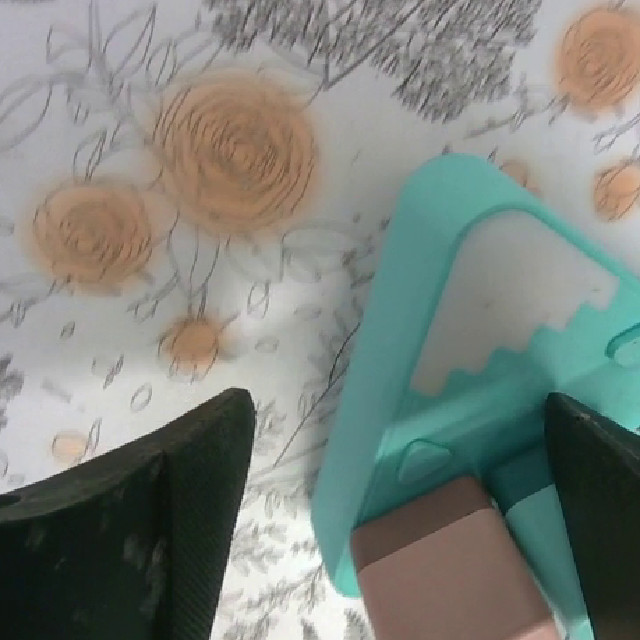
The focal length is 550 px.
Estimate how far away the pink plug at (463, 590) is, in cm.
13.0
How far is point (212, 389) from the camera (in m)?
0.17
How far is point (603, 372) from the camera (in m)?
0.15
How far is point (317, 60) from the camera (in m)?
0.14
